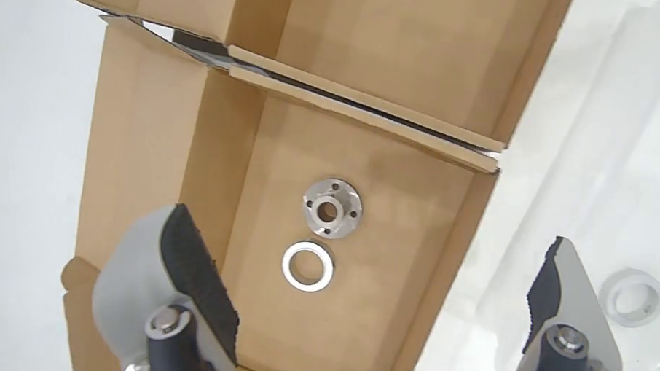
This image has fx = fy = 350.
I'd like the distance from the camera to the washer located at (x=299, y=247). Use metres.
0.329 m
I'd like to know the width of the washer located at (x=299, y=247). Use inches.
2.0 in
